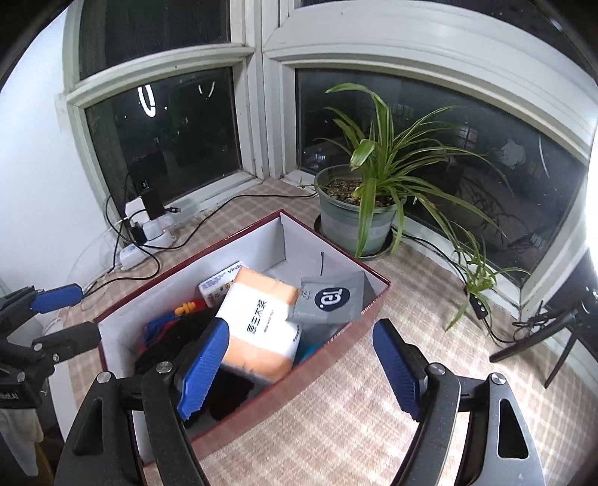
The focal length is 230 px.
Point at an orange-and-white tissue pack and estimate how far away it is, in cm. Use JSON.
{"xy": [256, 307], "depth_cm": 22.5}
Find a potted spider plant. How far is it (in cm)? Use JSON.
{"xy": [362, 196], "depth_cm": 25.7}
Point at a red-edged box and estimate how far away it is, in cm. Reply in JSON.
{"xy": [277, 247], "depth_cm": 36.7}
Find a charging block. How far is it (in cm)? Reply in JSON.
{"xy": [129, 257], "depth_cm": 37.5}
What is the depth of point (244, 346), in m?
0.20
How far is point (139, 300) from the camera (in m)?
0.24
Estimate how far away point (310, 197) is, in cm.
54.9
